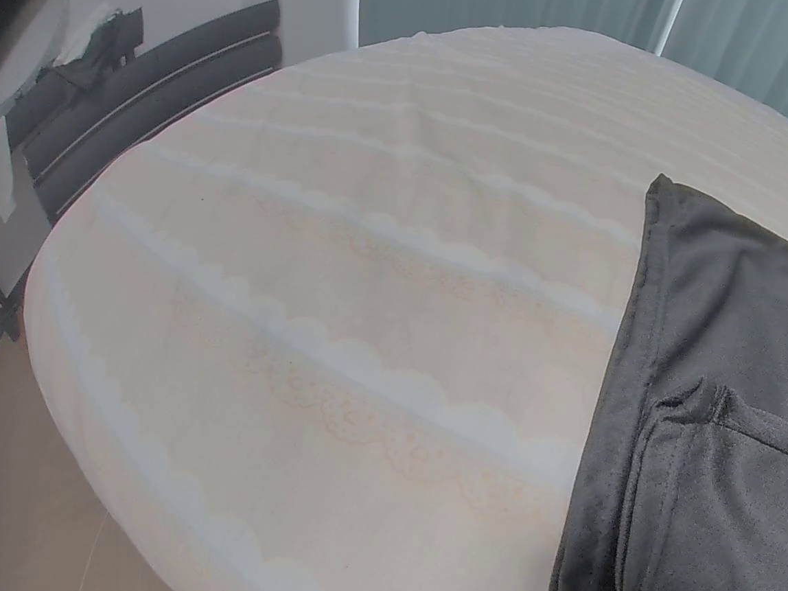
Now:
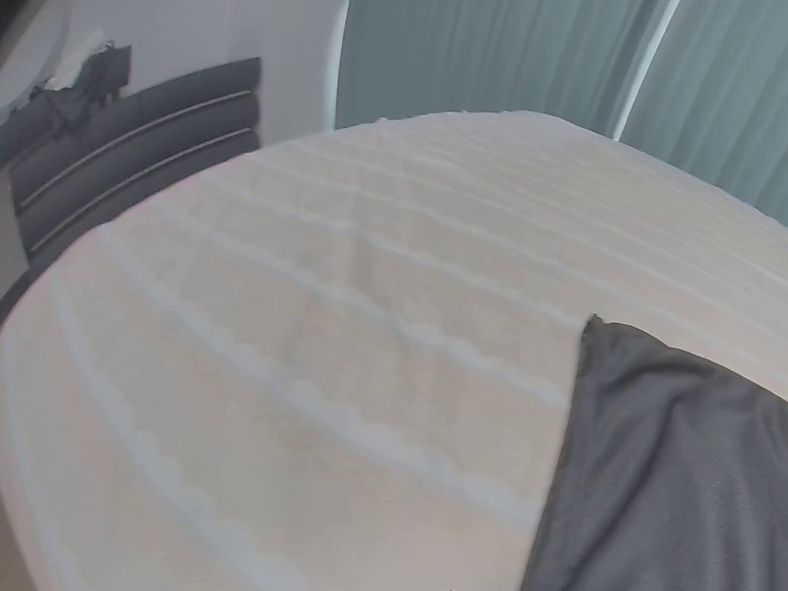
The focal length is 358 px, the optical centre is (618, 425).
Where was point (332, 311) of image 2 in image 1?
[403, 164]
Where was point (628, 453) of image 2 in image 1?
[703, 284]
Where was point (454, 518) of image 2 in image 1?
[538, 315]
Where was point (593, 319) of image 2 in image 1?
[659, 178]
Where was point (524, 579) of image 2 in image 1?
[609, 371]
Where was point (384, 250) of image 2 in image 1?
[447, 123]
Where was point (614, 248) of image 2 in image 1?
[670, 136]
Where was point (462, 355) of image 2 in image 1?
[536, 197]
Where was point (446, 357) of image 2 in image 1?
[520, 197]
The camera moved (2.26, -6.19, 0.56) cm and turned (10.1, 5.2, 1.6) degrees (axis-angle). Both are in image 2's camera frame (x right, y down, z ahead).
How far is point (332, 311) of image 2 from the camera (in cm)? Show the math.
Same point in image 1: (403, 164)
Lens distortion: too large to triangulate
Depth ~ 19.0 cm
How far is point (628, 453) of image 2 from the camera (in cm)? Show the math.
Same point in image 1: (703, 284)
Lens distortion: too large to triangulate
Depth ~ 20.3 cm
